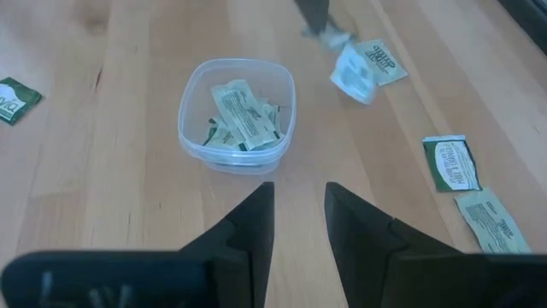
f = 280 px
Q: How far am I from the green-and-white sachet at (450,162), measured at the fingertips?
A: 7.7 inches
